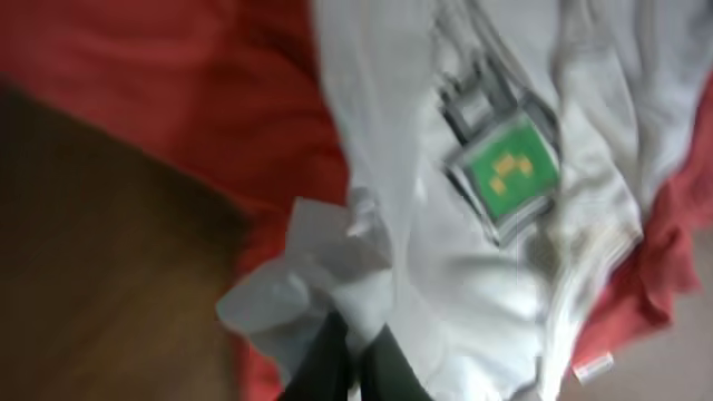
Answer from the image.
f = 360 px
> distance from camera to the white T-shirt seen at column 446, row 267 (cm)?
Roughly 27.4 cm.
> Report the depth value at point column 184, row 155. Answer in cm.
25.9 cm or so.
> Estimate how far the red T-shirt seen at column 168, row 89 lies from the white T-shirt seen at column 446, row 267 in the physical scene. Answer in cm.
Looks like 24.0 cm.
> Does point column 592, row 125 fall at a range of less than 20 cm from the camera? (Y/N)
N.
> depth of point column 127, row 45
Answer in cm.
Looks like 25.1 cm.
> Estimate the distance between the camera and point column 596, row 295. Answer in cm.
It's 28.1 cm away.
> Camera-to-red T-shirt seen at column 168, row 89 range (cm)?
Its depth is about 25.4 cm.
